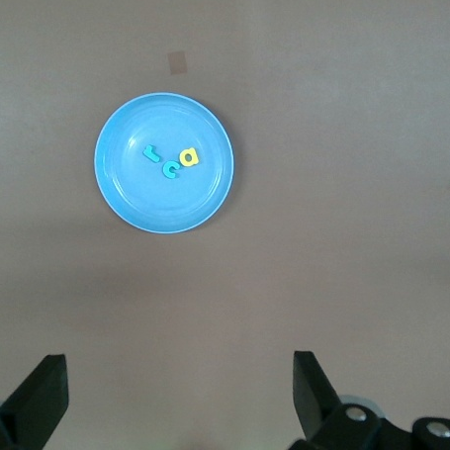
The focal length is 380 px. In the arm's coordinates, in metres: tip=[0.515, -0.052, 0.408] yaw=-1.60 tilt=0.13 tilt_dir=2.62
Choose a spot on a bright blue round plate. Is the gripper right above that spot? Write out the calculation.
Bright blue round plate: at (162, 158)
Where the gripper would land: (216, 205)
Gap right in the image ≈ -0.077 m
Gap up in the image ≈ 0.067 m
Image right, in the arm's axes = (cos(yaw), sin(yaw)) = (cos(-1.60), sin(-1.60)) = (-0.029, -1.000)
Image up, in the arm's axes = (-sin(yaw), cos(yaw)) = (1.000, -0.029)
Move = gap right · image right + gap up · image up = -0.077 · (-0.029, -1.000) + 0.067 · (1.000, -0.029) = (0.069, 0.075) m
Goal = tip + move = (0.515, -0.052) + (0.069, 0.075) = (0.584, 0.023) m
Length of the move = √(0.069² + 0.075²) = 0.102 m
Lined up (within 0.02 m)? 0.102 ≥ 0.02, so no
